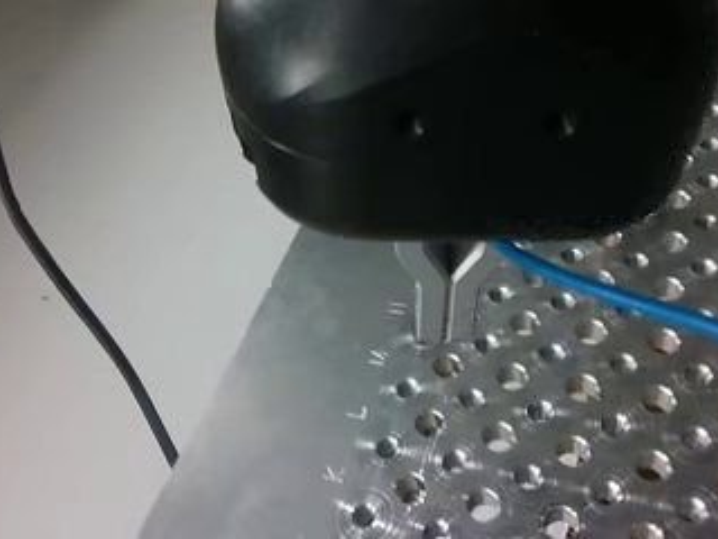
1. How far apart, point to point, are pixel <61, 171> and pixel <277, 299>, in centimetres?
93.3 cm.
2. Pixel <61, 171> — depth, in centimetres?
106.0 cm.
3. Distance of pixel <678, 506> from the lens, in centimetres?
16.5 cm.
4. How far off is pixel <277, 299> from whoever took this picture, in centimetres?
24.1 cm.
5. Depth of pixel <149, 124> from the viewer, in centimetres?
109.6 cm.
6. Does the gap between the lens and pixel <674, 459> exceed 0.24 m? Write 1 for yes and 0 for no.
0
